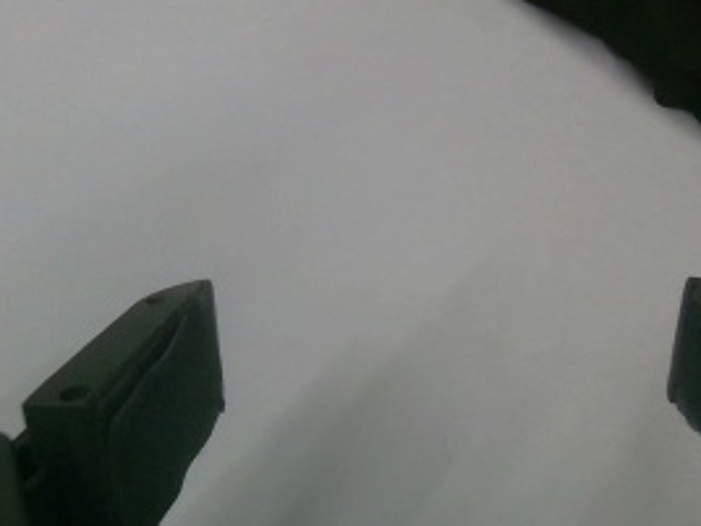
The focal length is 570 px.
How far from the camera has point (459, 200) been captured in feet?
0.59

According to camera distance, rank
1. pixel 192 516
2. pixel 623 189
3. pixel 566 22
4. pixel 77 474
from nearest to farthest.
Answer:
pixel 77 474
pixel 192 516
pixel 623 189
pixel 566 22

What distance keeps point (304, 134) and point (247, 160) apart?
0.02 metres

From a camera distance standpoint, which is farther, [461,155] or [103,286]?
[461,155]

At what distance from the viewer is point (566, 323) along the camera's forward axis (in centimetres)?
15.7

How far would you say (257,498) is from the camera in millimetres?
129

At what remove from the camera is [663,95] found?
0.22m

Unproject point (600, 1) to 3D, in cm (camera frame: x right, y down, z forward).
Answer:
(11.1, -11.7, 24.7)

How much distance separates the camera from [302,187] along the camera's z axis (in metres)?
0.18

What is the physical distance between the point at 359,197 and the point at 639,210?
92mm

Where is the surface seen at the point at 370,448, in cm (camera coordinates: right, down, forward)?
(0.5, 4.5, 13.6)

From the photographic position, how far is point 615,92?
21.5 cm

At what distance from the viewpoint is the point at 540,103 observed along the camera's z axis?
20.8cm

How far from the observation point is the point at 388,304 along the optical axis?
158 millimetres

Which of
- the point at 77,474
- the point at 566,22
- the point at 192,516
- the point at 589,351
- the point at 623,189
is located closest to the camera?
the point at 77,474

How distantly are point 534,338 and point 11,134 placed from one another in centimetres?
17.0

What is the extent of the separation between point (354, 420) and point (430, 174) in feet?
0.28

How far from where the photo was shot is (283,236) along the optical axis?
0.552 feet

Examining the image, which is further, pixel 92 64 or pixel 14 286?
pixel 92 64

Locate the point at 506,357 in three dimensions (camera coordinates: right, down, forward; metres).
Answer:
(0.042, 0.025, 0.150)

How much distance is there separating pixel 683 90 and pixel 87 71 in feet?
0.74

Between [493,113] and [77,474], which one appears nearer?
[77,474]

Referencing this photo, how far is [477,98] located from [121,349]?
0.17 metres
